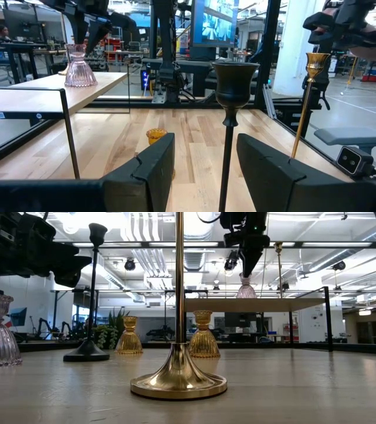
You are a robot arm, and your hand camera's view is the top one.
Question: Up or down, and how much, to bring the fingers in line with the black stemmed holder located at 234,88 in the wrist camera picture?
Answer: Up 2.3 cm

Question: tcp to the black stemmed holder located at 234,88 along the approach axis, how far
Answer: 3.2 cm

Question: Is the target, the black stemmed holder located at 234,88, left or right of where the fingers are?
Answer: Right

